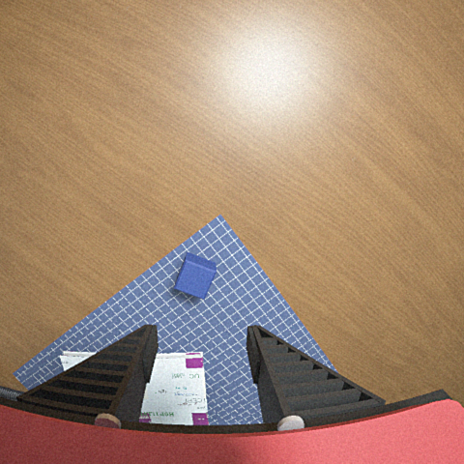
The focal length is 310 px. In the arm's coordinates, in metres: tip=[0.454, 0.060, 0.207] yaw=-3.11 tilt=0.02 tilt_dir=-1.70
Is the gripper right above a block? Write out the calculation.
Block: pixel (195, 275)
Going straight down, the gripper lands at: (203, 240)
Error right in the image ≈ -0.007 m
Error up in the image ≈ -0.023 m
Image right, in the arm's axes = (cos(yaw), sin(yaw)) = (cos(-3.11), sin(-3.11)) = (-1.000, -0.032)
Image up, in the arm's axes = (-sin(yaw), cos(yaw)) = (0.032, -1.000)
Move = error right × image right + error up × image up = -0.007 × (-1.000, -0.032) + (-0.023) × (0.032, -1.000) = (0.006, 0.023) m
Target = tip + move = (0.454, 0.060) + (0.006, 0.023) = (0.460, 0.083) m
Distance to move = √(0.006² + 0.023²) = 0.024 m
Lined up (within 0.02 m)? 0.024 ≥ 0.02, so no
